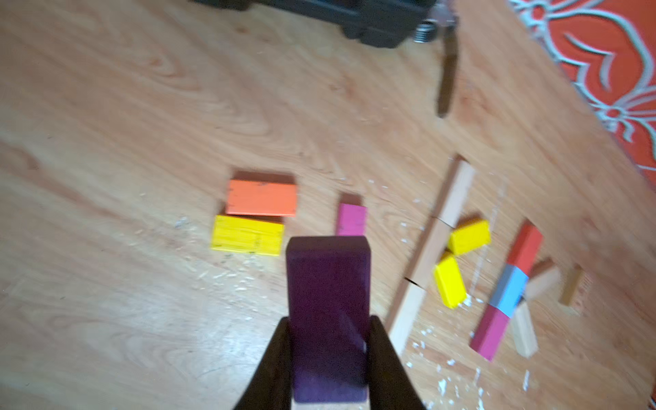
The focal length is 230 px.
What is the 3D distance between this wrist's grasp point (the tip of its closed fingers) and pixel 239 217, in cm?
14.7

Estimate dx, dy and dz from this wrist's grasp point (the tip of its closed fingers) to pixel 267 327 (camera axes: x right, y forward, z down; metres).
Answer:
(-0.064, 0.132, 0.070)

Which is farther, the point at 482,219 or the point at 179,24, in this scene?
the point at 482,219

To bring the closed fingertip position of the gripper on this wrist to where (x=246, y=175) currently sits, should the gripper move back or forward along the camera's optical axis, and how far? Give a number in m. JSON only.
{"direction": "forward", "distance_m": 0.125}

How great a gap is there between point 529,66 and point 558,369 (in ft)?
1.47

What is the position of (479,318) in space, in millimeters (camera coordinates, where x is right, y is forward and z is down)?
(201, 314, 154)

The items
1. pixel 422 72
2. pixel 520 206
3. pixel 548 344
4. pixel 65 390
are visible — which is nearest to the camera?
pixel 65 390

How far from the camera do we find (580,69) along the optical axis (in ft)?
1.18

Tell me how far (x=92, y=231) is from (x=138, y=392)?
5.24 inches

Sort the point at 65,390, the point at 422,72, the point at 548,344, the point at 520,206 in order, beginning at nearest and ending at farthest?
1. the point at 65,390
2. the point at 422,72
3. the point at 520,206
4. the point at 548,344

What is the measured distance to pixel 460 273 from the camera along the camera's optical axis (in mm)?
303

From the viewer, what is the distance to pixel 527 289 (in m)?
0.33

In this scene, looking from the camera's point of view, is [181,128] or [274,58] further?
[274,58]

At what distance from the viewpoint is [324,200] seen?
24.5cm

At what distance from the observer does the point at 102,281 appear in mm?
187

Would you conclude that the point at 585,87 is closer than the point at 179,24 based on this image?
No

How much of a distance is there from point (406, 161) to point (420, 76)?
0.10m

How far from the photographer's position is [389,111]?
0.27 meters

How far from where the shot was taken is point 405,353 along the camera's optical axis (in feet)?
0.91

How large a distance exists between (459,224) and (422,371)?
0.18 m

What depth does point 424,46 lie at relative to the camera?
0.28 m

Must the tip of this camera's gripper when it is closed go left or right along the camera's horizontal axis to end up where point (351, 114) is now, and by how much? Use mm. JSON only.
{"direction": "right", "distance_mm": 22}

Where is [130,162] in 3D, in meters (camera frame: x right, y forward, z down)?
(-0.168, 0.192, -0.027)

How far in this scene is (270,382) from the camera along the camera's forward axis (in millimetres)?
64

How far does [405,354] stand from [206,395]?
0.21m

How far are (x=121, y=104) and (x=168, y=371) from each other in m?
0.22

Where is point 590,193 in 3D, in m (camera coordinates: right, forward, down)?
(0.436, 0.387, -0.006)
